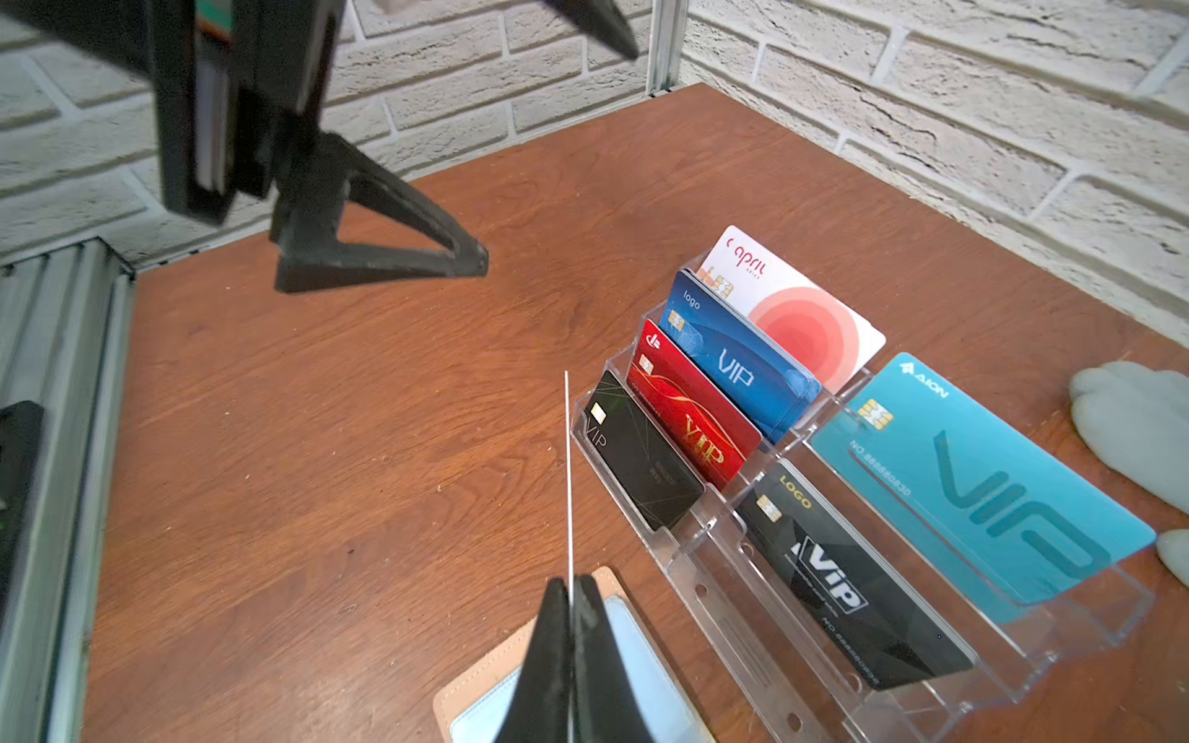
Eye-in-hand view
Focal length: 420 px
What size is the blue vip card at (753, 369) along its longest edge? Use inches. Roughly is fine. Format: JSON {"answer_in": 4}
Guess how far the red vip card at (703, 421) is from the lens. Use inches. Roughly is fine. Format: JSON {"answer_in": 9}
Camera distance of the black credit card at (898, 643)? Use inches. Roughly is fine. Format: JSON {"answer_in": 6}
